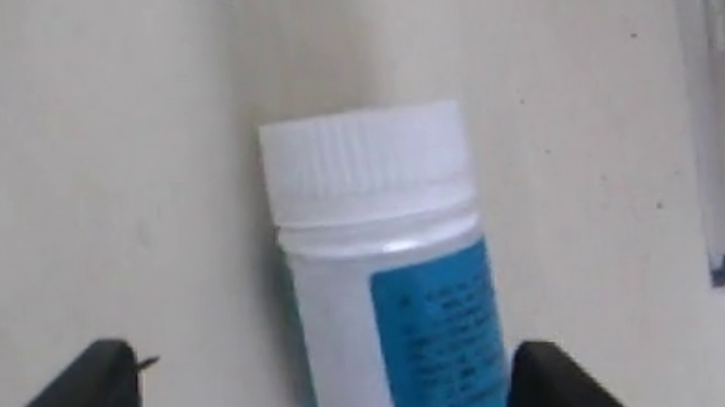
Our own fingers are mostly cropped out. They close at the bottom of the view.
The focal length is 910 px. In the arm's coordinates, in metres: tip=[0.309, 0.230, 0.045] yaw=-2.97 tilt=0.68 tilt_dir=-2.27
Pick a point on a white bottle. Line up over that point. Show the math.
White bottle: at (370, 188)
Where the gripper would land: (168, 349)
Gap right in the picture ≈ 0.021 m
Gap up in the picture ≈ 0.030 m
Picture right, in the arm's axes = (cos(yaw), sin(yaw)) = (cos(-2.97), sin(-2.97)) = (-0.985, -0.171)
Picture up, in the arm's axes = (-sin(yaw), cos(yaw)) = (0.171, -0.985)
Move = gap right * picture right + gap up * picture up = 0.021 * (-0.985, -0.171) + 0.030 * (0.171, -0.985) = (-0.016, -0.033) m
Goal = tip + move = (0.309, 0.230) + (-0.016, -0.033) = (0.293, 0.197) m
Distance to move = sqrt((-0.016)^2 + (-0.033)^2) = 0.037 m
Lined up already (within 0.02 m)? 0.037 >= 0.02, so no
